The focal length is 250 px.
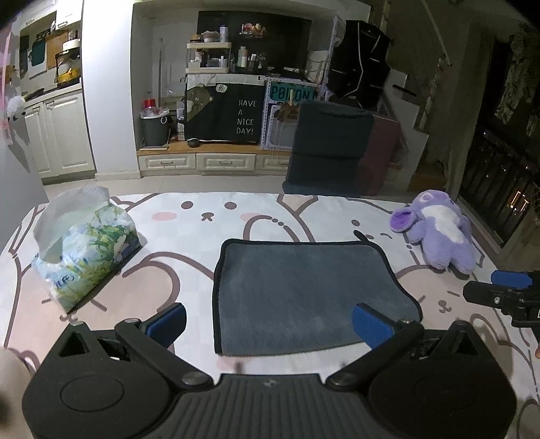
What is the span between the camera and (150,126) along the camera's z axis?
1.69 m

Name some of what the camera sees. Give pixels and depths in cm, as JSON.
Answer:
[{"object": "bin", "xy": [154, 128], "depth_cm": 170.1}, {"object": "grey towel", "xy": [304, 290], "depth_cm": 35.5}, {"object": "tissue pack", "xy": [85, 249], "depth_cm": 27.9}, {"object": "purple plush toy", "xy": [439, 229], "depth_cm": 43.8}]

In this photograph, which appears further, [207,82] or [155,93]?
[155,93]

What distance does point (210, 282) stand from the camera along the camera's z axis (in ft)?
1.18

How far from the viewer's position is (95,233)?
0.29 m

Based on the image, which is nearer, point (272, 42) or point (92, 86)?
point (92, 86)

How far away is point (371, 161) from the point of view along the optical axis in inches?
72.20

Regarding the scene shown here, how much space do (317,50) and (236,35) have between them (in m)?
0.66

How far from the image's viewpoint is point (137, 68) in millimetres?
1371

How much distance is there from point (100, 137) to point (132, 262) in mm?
1912

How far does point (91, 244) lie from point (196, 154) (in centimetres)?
176.4

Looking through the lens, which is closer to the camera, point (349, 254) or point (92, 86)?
point (349, 254)

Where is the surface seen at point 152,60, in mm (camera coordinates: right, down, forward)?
(-1005, -1599, 1543)

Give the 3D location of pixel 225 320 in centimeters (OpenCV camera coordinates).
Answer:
(-5.3, 9.0, 29.5)

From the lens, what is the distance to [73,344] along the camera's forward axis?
72 mm

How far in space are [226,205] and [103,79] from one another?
1.79 meters

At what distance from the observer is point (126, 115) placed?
1.52m

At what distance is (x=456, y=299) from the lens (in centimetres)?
38.7
